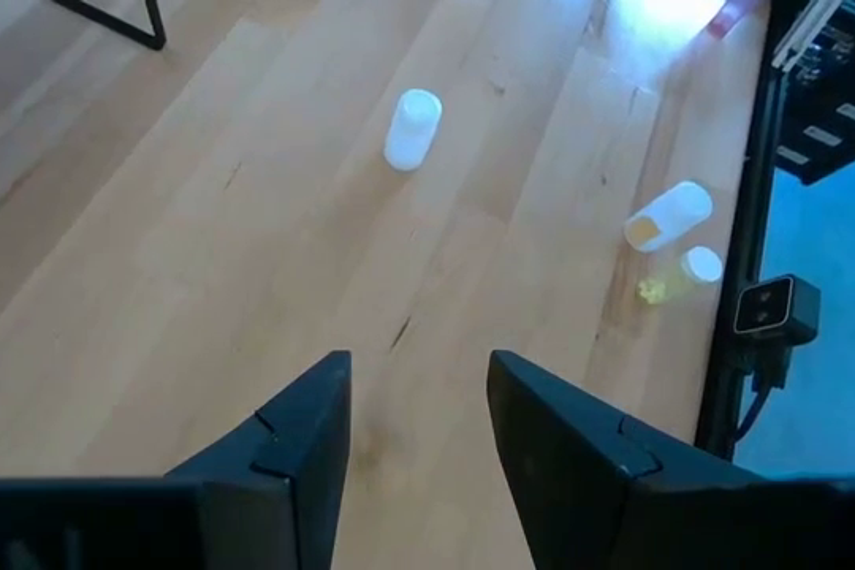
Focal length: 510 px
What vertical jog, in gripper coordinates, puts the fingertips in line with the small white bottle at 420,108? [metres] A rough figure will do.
0.05 metres up
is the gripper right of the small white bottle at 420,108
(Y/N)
N
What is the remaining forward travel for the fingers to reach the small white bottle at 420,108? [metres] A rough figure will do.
0.29 metres
